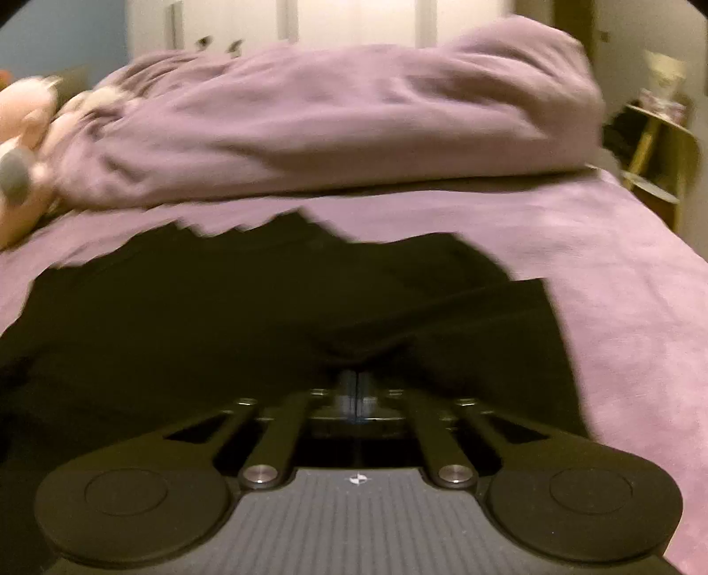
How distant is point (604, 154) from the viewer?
1.471 metres

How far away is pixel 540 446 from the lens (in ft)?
0.196

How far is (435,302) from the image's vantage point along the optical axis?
0.173 metres

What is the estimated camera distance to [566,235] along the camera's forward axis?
9.51 inches

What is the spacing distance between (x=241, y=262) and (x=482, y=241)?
18.1cm

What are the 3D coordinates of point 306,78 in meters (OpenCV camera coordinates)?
(-0.070, -0.303, 0.379)

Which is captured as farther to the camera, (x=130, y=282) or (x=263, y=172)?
(x=263, y=172)

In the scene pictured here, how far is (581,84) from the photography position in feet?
0.940

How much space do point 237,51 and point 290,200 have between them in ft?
6.150

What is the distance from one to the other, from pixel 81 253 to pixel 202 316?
0.271 m

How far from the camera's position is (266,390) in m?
0.137

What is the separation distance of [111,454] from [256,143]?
0.356m

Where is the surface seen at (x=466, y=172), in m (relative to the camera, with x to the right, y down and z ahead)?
(0.123, -0.143, 0.342)

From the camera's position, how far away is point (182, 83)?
53.3cm

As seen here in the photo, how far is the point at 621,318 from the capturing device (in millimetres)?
171

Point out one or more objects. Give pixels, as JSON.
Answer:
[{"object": "small yellow-green side shelf", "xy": [654, 146]}]

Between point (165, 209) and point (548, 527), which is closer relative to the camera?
point (548, 527)

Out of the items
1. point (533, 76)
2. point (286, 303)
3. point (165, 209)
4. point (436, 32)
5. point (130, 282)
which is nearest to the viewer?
point (286, 303)
